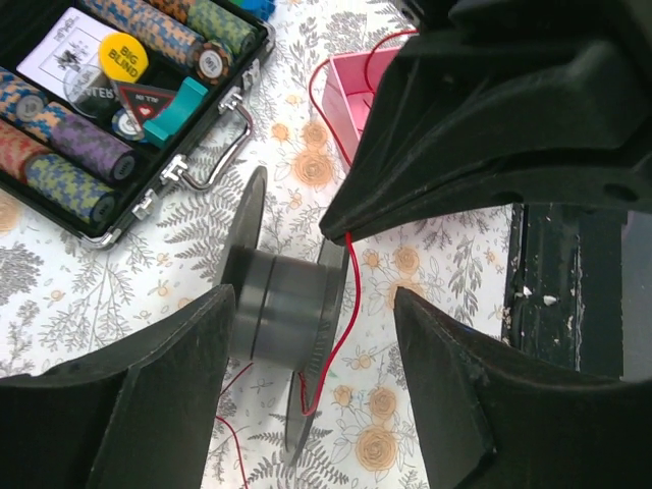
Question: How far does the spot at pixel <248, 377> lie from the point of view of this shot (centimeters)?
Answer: about 37.6 cm

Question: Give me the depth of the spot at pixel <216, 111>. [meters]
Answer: about 0.411 m

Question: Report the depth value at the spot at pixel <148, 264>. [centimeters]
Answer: about 39.0 cm

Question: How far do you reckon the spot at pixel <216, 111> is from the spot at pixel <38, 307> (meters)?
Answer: about 0.254 m

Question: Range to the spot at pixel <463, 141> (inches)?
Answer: about 4.5 in

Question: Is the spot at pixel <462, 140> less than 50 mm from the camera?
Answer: no

